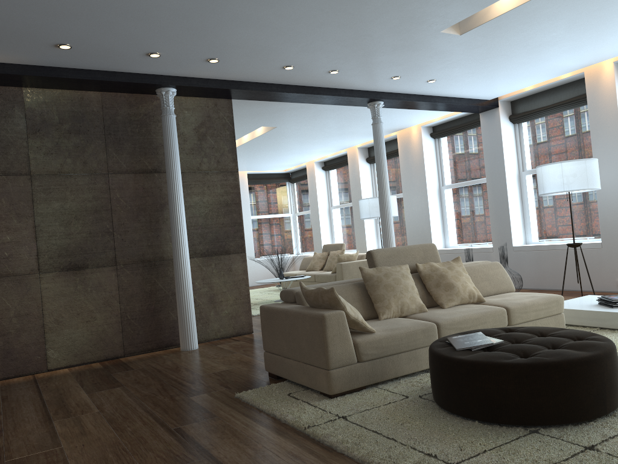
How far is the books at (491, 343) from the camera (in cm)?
327.3
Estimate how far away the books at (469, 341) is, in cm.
327.4
